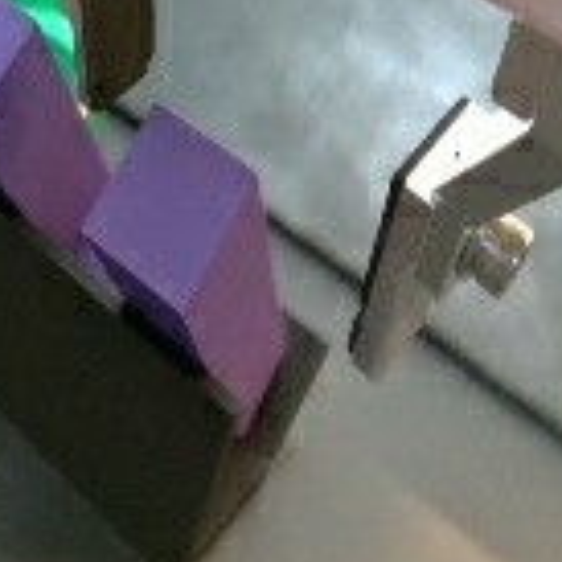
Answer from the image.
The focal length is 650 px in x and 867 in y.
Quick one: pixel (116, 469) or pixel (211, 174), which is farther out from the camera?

pixel (116, 469)

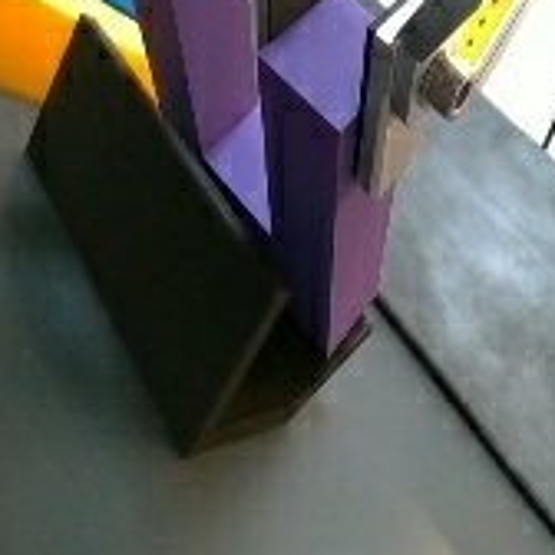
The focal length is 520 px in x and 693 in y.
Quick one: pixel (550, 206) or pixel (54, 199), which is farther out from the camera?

pixel (550, 206)

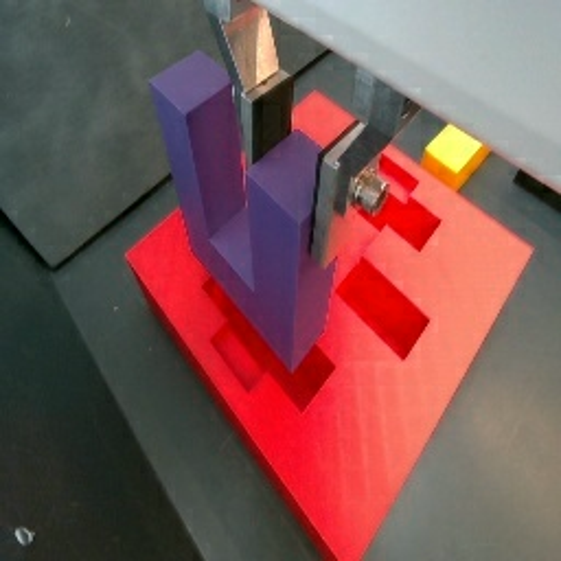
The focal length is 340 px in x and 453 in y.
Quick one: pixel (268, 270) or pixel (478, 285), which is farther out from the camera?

pixel (478, 285)

